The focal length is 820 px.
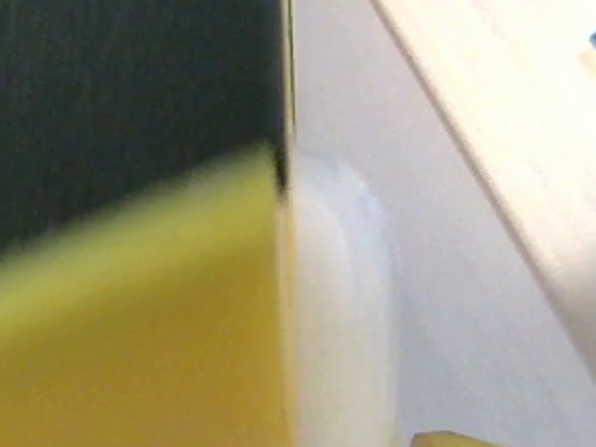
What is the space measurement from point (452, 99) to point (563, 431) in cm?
28.3

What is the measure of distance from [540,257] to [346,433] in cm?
62.1

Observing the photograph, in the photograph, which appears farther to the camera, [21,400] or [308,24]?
[308,24]

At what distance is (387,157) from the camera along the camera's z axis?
0.62 m

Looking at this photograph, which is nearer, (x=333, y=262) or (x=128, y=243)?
(x=128, y=243)

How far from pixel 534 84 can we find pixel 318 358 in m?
0.63

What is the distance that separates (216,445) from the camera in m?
0.07

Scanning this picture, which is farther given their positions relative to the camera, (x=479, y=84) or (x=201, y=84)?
(x=479, y=84)

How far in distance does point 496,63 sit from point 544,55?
1.59 inches

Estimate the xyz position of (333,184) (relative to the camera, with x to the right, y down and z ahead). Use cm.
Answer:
(0.3, -0.4, 8.2)

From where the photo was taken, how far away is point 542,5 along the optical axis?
658 mm

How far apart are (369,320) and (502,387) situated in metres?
0.50

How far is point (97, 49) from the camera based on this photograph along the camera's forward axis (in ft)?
0.15

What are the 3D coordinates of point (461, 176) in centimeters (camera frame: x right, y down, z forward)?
(12.6, -3.8, 67.2)

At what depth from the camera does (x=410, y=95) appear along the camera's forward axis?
69.8 cm

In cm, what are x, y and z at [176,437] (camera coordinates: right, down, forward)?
(-0.9, 1.6, 6.3)

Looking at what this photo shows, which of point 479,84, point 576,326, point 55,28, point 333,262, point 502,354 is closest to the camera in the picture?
point 55,28

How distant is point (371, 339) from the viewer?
79 mm

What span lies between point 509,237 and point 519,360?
116 millimetres

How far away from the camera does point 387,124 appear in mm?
651

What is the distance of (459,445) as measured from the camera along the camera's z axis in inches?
3.50

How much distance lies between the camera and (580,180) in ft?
2.12

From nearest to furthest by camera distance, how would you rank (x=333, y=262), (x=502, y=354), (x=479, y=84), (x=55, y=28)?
(x=55, y=28)
(x=333, y=262)
(x=502, y=354)
(x=479, y=84)
